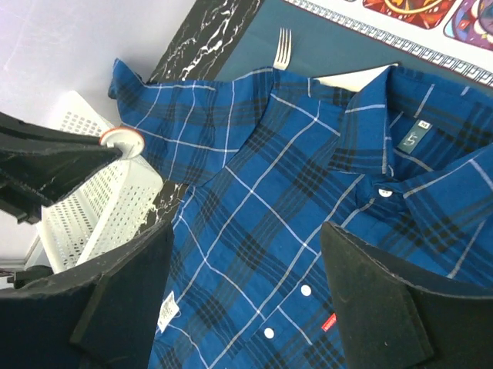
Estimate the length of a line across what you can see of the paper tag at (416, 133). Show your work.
Real span ≈ 3.8 cm
Endpoints: (403, 151), (425, 122)
Span in the image = √((425 − 403)² + (151 − 122)²) = 36 px
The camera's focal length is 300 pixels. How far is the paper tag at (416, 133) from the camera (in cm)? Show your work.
Depth = focal length × real span ÷ span in the image = 300 × 3.8 ÷ 36 = 31.7 cm
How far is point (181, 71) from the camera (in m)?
0.595
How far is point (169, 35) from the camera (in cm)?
65.0
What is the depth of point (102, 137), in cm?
28.7
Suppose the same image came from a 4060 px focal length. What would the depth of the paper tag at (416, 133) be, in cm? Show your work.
Depth = focal length × real span ÷ span in the image = 4060 × 3.8 ÷ 36 = 428.6 cm
